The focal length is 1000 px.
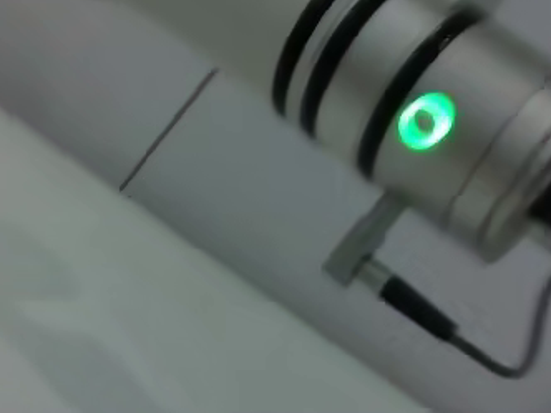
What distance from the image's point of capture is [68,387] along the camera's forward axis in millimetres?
416

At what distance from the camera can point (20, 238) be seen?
51.1 centimetres

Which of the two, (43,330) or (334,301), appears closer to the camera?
(43,330)

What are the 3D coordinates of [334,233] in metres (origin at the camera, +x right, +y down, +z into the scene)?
(0.038, 0.017, 0.657)

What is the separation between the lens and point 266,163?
638 millimetres

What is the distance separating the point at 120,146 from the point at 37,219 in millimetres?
101

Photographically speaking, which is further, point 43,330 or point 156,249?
point 156,249

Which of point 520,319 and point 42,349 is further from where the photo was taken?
point 520,319

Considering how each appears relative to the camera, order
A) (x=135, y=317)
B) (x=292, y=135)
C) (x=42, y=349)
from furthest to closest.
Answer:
(x=292, y=135) → (x=135, y=317) → (x=42, y=349)

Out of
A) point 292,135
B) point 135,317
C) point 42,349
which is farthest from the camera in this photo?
point 292,135

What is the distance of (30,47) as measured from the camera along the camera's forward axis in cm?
60.3

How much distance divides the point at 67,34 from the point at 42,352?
241 millimetres

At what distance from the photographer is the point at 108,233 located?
0.594m

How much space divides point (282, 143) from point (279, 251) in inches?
2.89

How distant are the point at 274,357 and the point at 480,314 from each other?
162mm

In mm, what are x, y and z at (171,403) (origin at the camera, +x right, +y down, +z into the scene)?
(-48, 92, 464)

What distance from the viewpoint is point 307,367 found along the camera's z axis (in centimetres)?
62.7

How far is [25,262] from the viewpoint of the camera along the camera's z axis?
1.612ft

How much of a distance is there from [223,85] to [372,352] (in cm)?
21.2

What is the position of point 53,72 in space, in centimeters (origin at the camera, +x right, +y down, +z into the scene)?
(-13.3, -8.1, 60.9)

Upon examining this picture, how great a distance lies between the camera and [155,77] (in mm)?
614

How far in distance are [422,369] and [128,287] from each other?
9.56 inches

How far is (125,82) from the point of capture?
61.4 cm
